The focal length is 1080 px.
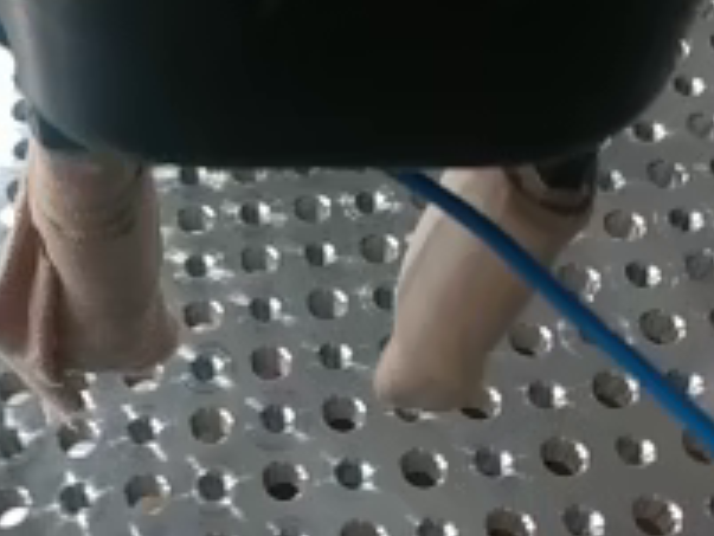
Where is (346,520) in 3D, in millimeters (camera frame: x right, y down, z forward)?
(-2, 50, 215)

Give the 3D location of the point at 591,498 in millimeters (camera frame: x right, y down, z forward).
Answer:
(46, 45, 220)

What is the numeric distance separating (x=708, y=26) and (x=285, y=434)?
164 mm

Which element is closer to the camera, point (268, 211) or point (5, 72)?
point (268, 211)

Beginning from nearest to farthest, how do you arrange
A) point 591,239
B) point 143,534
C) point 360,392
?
point 143,534 < point 360,392 < point 591,239

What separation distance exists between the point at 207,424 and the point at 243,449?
0.011 meters

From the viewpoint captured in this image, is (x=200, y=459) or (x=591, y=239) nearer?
(x=200, y=459)

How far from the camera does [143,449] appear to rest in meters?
0.222

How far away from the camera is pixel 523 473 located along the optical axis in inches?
8.74

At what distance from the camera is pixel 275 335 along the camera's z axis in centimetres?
24.0

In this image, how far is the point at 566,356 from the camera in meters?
0.238

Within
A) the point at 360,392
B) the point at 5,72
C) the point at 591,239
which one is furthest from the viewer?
the point at 5,72

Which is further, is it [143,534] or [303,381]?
[303,381]

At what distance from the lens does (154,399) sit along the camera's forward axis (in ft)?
0.751

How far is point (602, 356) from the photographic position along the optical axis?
23.9 centimetres

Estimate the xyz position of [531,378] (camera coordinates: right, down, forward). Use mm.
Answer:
(36, 23, 235)

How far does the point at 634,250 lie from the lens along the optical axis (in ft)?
0.838

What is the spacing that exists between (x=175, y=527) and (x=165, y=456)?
0.63 inches

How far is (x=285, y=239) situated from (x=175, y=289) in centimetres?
2.9

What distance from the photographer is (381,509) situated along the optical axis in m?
0.217

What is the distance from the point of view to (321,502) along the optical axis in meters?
0.217
